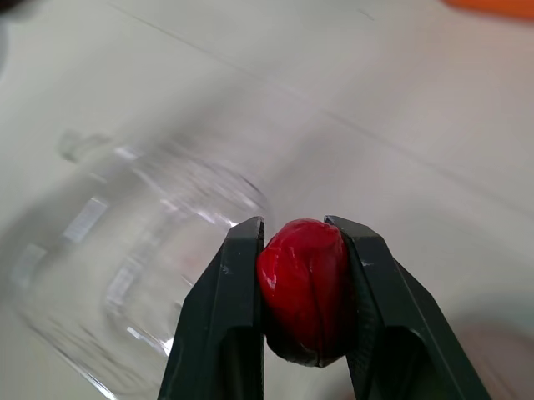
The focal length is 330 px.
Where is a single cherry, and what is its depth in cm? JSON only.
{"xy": [302, 287], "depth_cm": 6.3}
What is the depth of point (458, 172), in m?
0.272
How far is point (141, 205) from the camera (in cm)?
33.5
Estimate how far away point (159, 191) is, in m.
0.338
